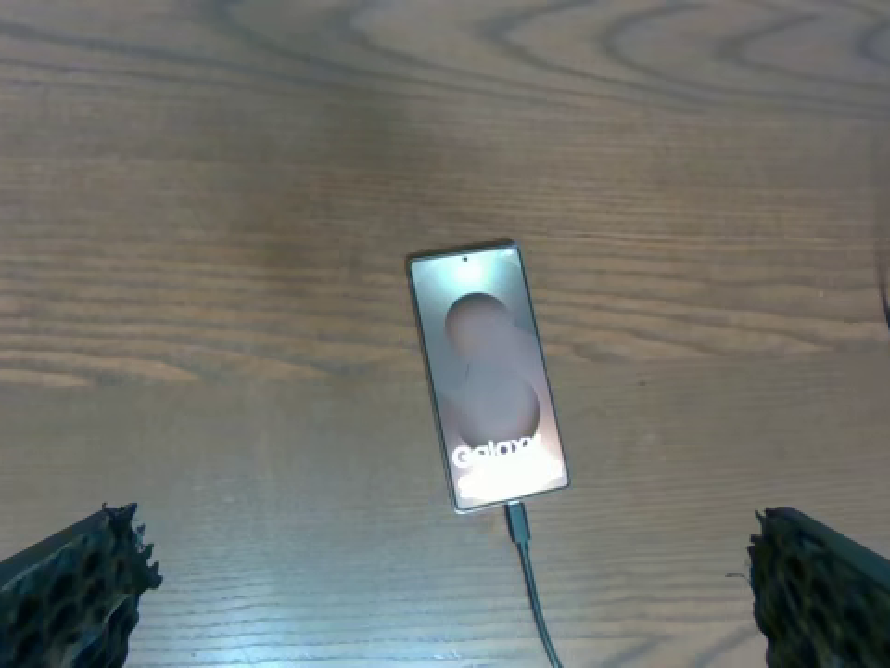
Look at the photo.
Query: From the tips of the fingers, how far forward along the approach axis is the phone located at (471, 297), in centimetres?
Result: Estimated 29.1 cm.
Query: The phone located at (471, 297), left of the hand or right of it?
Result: My answer: right.
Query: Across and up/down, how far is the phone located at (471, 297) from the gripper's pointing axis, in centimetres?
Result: Go 2.5 cm right and 7.8 cm down.
